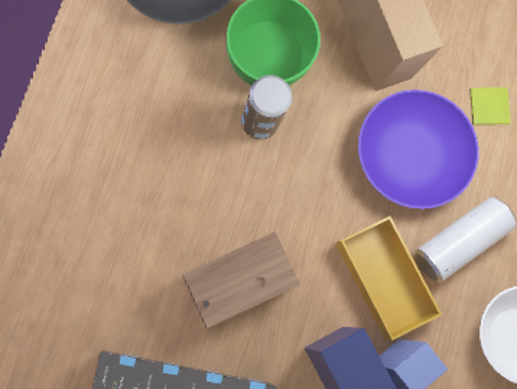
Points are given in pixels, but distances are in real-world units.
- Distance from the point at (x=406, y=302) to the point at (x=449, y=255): 4 inches
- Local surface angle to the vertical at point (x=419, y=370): 90 degrees
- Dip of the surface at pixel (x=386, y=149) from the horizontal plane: 3 degrees
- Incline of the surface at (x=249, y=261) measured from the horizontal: 0 degrees
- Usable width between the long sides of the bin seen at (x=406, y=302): 3 inches
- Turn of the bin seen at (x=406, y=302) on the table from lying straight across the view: 63 degrees
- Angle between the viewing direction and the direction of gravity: 11 degrees
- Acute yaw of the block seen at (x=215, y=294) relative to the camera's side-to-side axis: 25 degrees
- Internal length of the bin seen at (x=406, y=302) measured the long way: 5 inches
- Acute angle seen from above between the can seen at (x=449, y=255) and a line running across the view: 35 degrees
